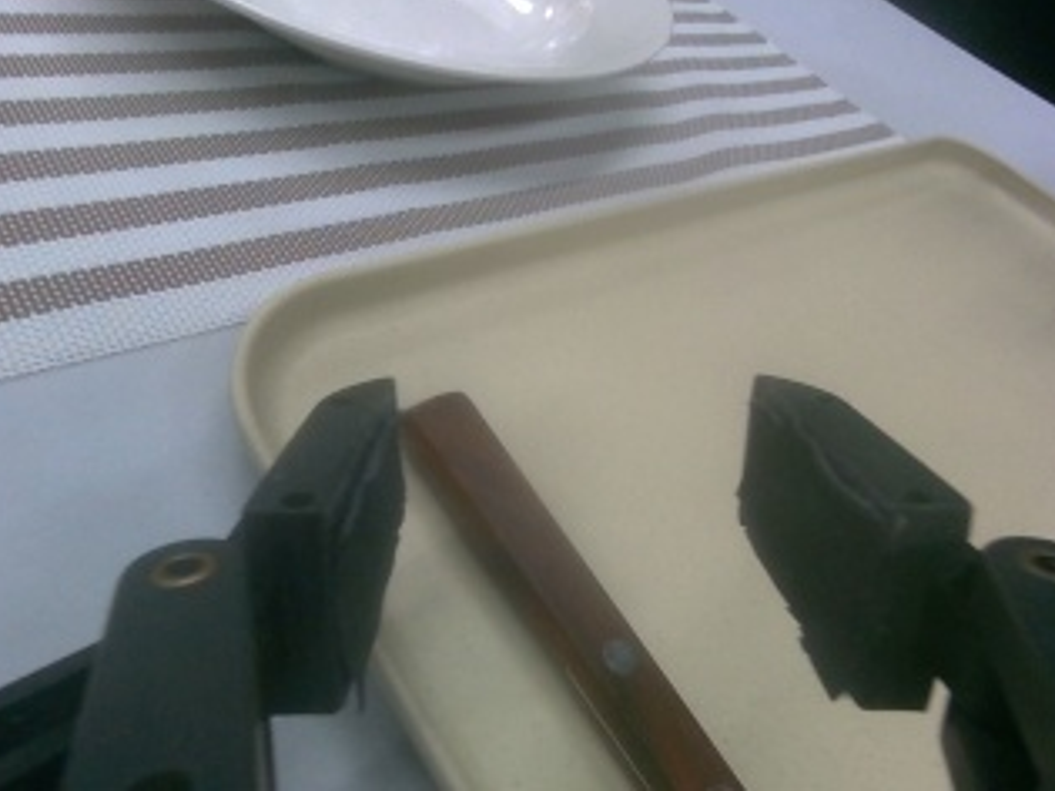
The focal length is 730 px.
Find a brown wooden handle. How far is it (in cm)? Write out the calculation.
Location: (520, 544)
Edges: (532, 629), (598, 583)
Span in pixels = sqrt((598 - 532)^2 + (629 - 583)^2) = 80 px
Real span ≈ 1.5 cm
Depth = focal length * real span / span in pixels = 730 * 1.5 / 80 = 13.7 cm
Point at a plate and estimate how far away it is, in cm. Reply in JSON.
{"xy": [440, 35], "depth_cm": 27.5}
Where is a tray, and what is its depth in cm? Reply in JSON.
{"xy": [885, 276], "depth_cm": 26.2}
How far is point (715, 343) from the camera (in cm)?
20.7
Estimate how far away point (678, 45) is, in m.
0.355
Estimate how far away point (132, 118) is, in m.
0.198
